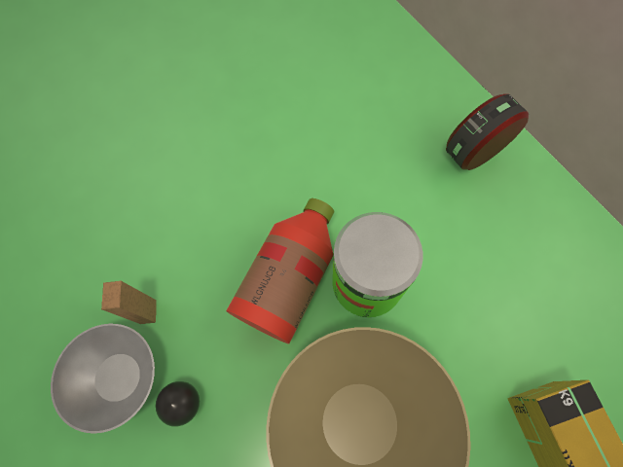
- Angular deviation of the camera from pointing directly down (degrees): 20°
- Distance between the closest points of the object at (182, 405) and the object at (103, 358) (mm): 8 mm
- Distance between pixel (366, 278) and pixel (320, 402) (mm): 142 mm
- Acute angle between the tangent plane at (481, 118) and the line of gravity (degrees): 63°
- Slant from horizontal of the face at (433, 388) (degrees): 66°
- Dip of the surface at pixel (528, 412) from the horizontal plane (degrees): 90°
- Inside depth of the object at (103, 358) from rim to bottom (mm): 30 mm
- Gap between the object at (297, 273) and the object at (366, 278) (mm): 5 mm
